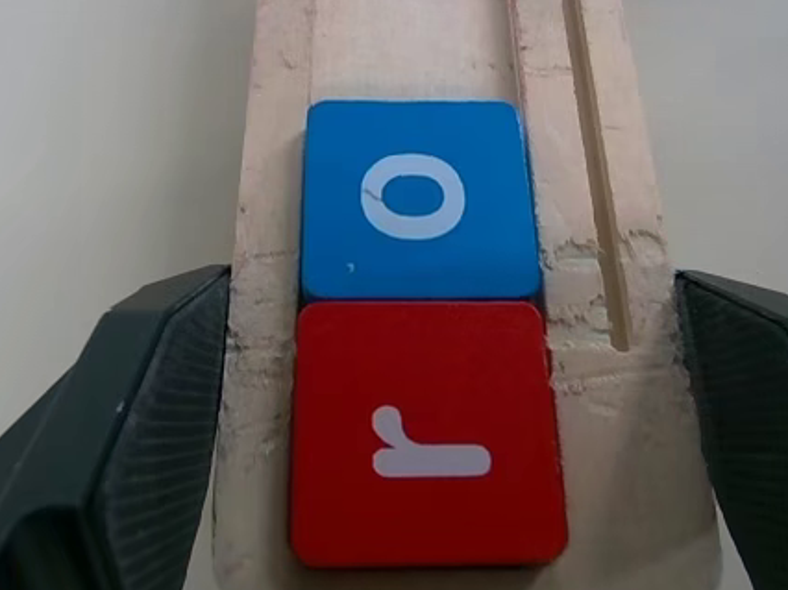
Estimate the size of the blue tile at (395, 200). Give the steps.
Real size ~ 3.0 cm
Edge pixels: (304, 200), (531, 200)
Apparent size = 531 - 304 = 227 px
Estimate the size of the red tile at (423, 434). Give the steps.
Real size ~ 3.0 cm
Edge pixels: (293, 434), (555, 434)
Apparent size = 555 - 293 = 262 px
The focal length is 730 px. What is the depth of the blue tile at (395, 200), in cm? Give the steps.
Distance from the camera = focal length * real size / apparent size = 730 * 3.0 / 227 = 9.6 cm
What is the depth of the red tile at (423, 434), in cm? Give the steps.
Distance from the camera = focal length * real size / apparent size = 730 * 3.0 / 262 = 8.4 cm
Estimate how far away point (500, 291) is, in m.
0.09
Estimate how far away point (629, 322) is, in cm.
9.5
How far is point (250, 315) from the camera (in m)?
0.10
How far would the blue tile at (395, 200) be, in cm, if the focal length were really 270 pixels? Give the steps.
Distance from the camera = focal length * real size / apparent size = 270 * 3.0 / 227 = 3.6 cm
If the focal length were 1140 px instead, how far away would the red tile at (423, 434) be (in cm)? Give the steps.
Distance from the camera = focal length * real size / apparent size = 1140 * 3.0 / 262 = 13.1 cm
